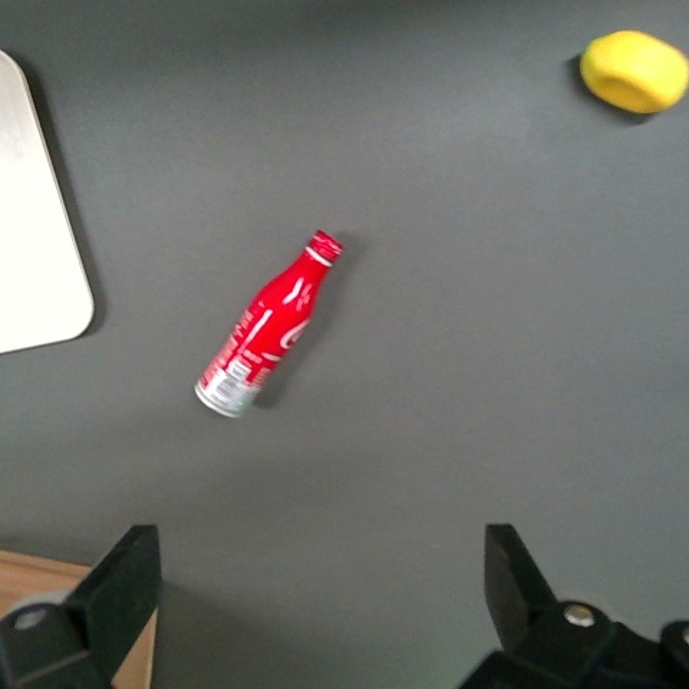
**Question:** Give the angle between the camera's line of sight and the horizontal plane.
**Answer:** 77°.

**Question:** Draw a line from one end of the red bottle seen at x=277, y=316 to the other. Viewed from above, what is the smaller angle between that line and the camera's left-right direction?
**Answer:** 54°.

